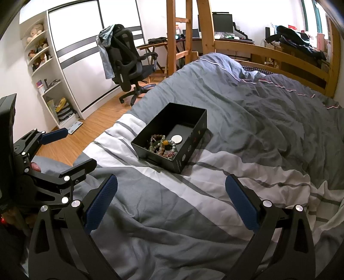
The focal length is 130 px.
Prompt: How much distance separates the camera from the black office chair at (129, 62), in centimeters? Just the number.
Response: 128.7

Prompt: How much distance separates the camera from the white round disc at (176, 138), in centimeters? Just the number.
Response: 36.5

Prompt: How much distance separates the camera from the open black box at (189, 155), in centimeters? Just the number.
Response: 30.8

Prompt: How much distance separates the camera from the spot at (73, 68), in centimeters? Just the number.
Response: 129.5

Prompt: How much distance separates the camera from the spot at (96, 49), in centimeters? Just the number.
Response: 148.2

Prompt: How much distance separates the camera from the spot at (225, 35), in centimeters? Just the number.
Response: 135.3

